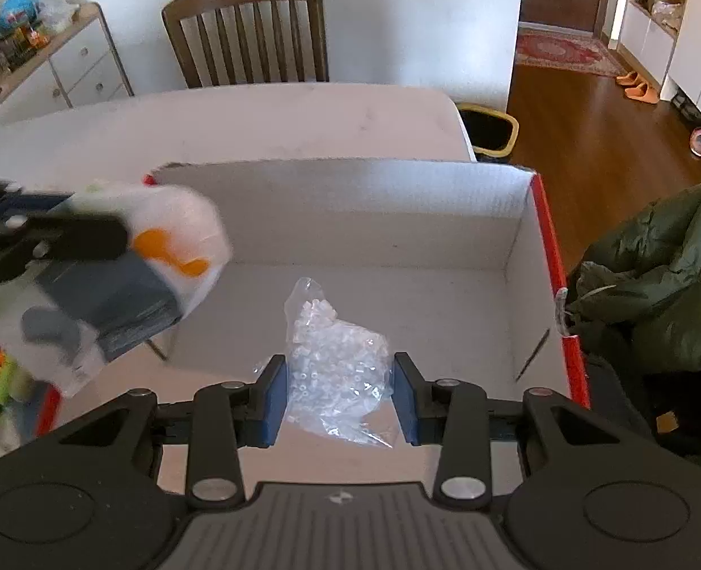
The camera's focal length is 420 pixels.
How far does the camera sit from the spot at pixel [484, 146]? [metres] roughly 1.243 metres
I need the actual distance from the spot at pixel [266, 260] to the spot at pixel [22, 299], not the on-screen one. [metres] roughly 0.236 metres
For this image, determine the depth of the spot at pixel [501, 351]. [metres] roughly 0.301 metres
Let me know the depth of the spot at pixel [481, 325]. [metres] roughly 0.314 metres
